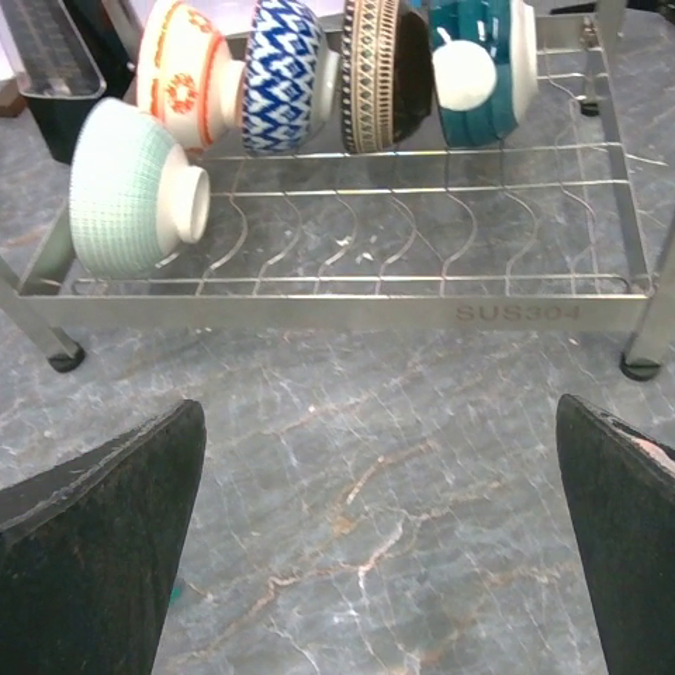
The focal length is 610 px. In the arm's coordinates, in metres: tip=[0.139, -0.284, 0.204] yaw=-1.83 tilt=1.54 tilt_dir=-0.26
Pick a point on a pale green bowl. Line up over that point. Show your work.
Pale green bowl: at (138, 193)
Spot straight below the gripper: (419, 614)
Gap right in the image: about -0.146 m
Gap up in the image: about 0.204 m
Image right, in the arm's axes = (cos(yaw), sin(yaw)) = (cos(-1.83), sin(-1.83)) = (-0.256, -0.967)
Image up, in the arm's axes = (-sin(yaw), cos(yaw)) = (0.967, -0.256)
Move = gap right * image right + gap up * image up = -0.146 * (-0.256, -0.967) + 0.204 * (0.967, -0.256) = (0.235, 0.089) m
Goal = tip + move = (0.139, -0.284) + (0.235, 0.089) = (0.374, -0.195) m
Length of the move = sqrt(0.235^2 + 0.089^2) = 0.251 m
Lined up already (within 0.02 m)? 0.251 >= 0.02, so no
